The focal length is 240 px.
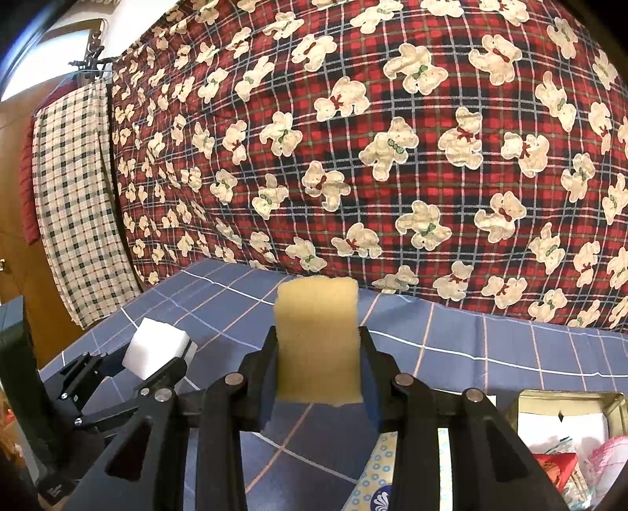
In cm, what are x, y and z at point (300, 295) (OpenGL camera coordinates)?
(-0.8, -1.2, -11.5)

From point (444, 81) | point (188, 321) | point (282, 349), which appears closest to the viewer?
point (282, 349)

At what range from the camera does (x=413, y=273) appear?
34.3cm

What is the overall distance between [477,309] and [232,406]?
0.385 meters

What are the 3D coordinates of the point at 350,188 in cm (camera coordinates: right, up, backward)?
(4.5, 11.2, -31.3)

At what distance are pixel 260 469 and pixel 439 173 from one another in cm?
36.9

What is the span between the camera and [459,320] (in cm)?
30.5

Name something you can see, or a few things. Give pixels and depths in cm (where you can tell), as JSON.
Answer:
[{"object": "gold tin", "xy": [569, 416]}, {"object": "yellow sponge", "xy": [318, 338], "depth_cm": 10.7}]

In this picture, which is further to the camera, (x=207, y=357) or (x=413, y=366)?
(x=207, y=357)

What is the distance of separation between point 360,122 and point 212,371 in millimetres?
361

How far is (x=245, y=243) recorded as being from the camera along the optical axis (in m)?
0.482

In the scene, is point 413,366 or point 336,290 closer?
point 336,290

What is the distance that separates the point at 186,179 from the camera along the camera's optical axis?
0.448 meters

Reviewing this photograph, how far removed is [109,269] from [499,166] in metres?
1.159

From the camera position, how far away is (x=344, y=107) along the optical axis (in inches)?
9.99

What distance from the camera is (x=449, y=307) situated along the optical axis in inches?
13.37

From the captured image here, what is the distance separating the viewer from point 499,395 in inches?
7.24

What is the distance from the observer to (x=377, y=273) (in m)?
0.370
